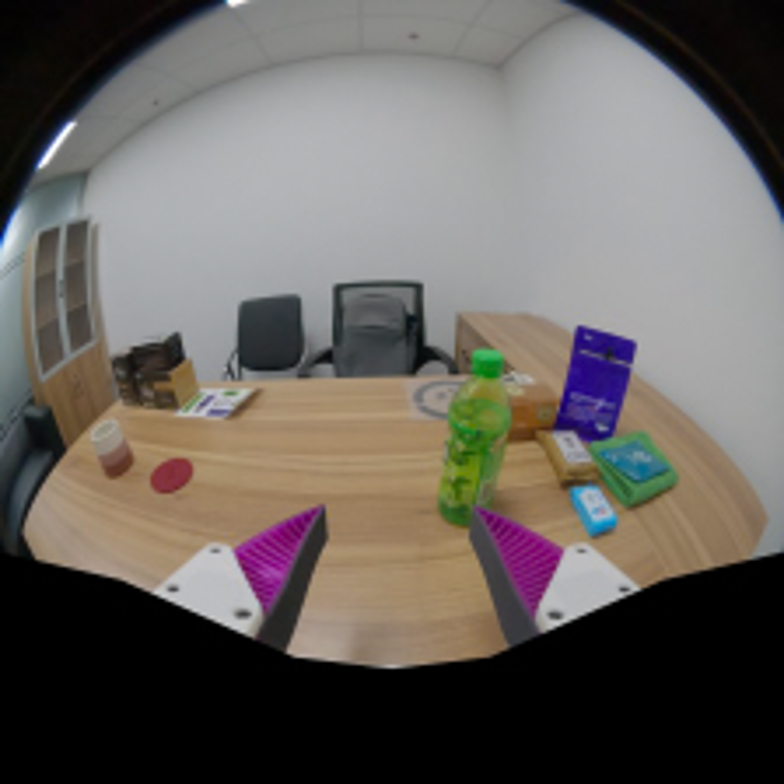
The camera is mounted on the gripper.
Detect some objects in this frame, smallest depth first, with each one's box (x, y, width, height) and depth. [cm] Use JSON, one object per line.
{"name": "green plastic bottle", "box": [438, 350, 73, 175], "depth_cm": 26.3}
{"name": "blue small packet", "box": [570, 486, 46, 50], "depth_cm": 29.7}
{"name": "green folded cloth", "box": [588, 430, 91, 78], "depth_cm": 31.6}
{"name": "blue small packet", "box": [598, 441, 70, 42], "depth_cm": 34.2}
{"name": "red round coaster", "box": [150, 458, 42, 36], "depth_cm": 37.4}
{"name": "brown snack package", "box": [536, 430, 62, 53], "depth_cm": 37.8}
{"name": "purple pouch bag", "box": [553, 326, 84, 115], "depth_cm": 42.1}
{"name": "brown cardboard box", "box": [504, 374, 56, 67], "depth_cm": 44.5}
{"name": "black box", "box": [130, 332, 56, 42], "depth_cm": 51.7}
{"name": "brown cardboard box", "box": [136, 360, 64, 50], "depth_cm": 54.5}
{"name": "booklet", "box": [178, 388, 81, 32], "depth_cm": 59.7}
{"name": "black office chair", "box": [298, 280, 160, 98], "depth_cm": 123.6}
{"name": "black office chair", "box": [224, 294, 84, 88], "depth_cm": 143.9}

